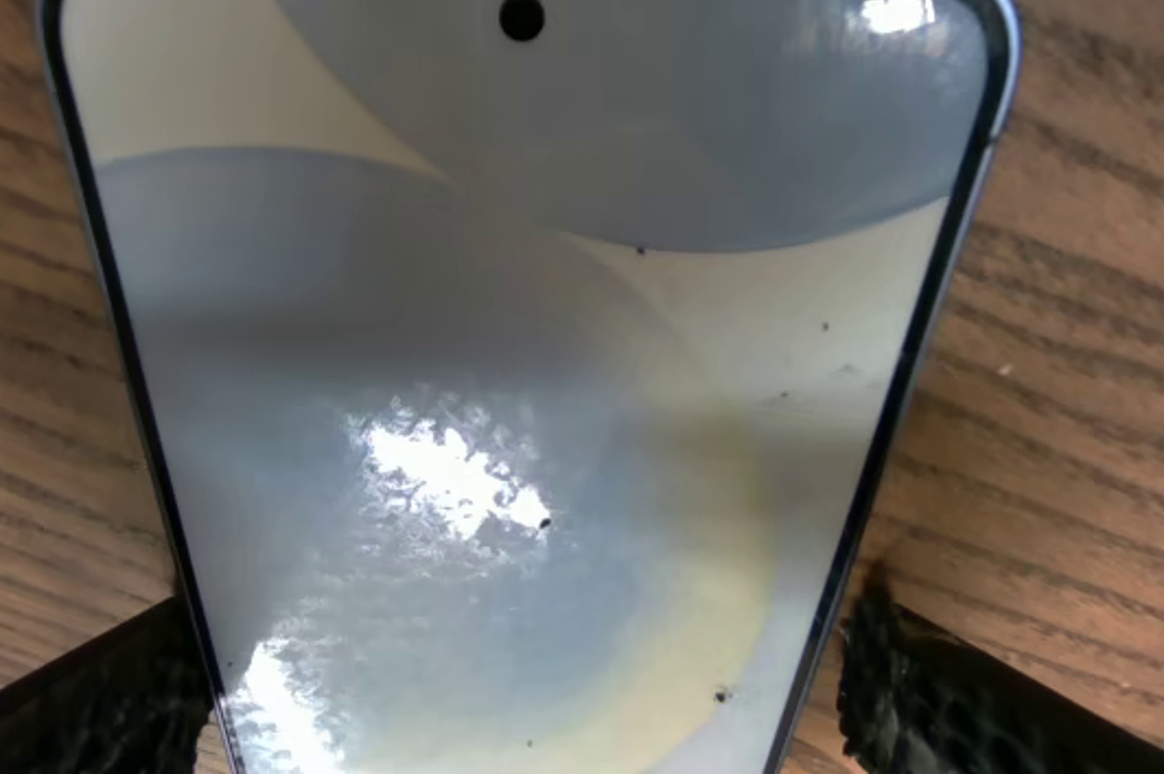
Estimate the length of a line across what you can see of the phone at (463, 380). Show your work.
Real size: about 8.4 cm
Edge pixels: (130, 380), (911, 380)
Size in the image = 911 - 130 = 781 px
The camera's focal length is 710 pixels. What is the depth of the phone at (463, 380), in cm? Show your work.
Distance = focal length * real size / size in the image = 710 * 8.4 / 781 = 7.6 cm
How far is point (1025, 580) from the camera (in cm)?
9.1
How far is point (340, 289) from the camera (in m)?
0.070
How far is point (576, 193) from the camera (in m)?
0.066
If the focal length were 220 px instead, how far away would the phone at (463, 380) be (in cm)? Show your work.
Distance = focal length * real size / size in the image = 220 * 8.4 / 781 = 2.4 cm
